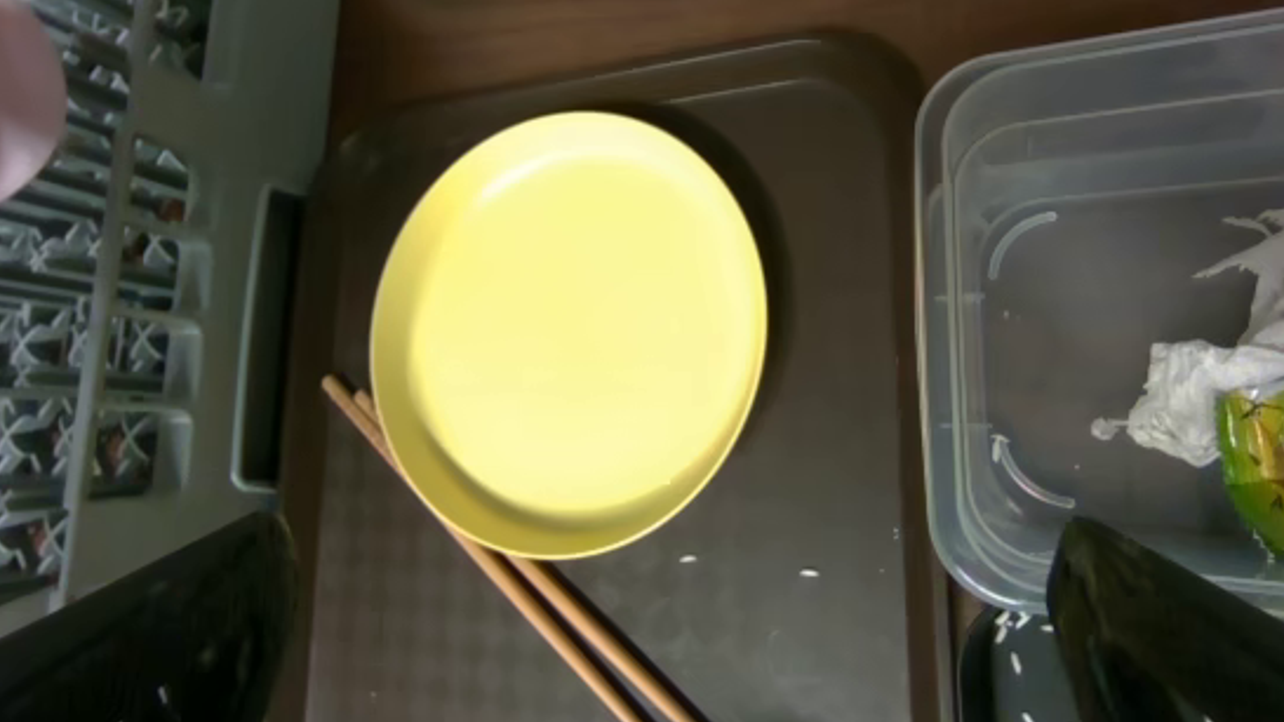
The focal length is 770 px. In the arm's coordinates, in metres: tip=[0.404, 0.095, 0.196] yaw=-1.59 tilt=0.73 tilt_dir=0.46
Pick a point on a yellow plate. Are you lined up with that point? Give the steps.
Yellow plate: pixel (567, 316)
Going straight down, the gripper lands at: (874, 504)
Gap right in the picture ≈ -0.126 m
Gap up in the picture ≈ 0.077 m
Picture right, in the arm's axes = (cos(yaw), sin(yaw)) = (cos(-1.59), sin(-1.59)) = (-0.019, -1.000)
Picture up, in the arm's axes = (-sin(yaw), cos(yaw)) = (1.000, -0.019)
Move = gap right · picture right + gap up · picture up = -0.126 · (-0.019, -1.000) + 0.077 · (1.000, -0.019) = (0.079, 0.125) m
New position = tip + move = (0.404, 0.095) + (0.079, 0.125) = (0.483, 0.220) m
Distance to move = √(0.079² + 0.125²) = 0.148 m
Lined up (within 0.02 m)? 0.148 ≥ 0.02, so no
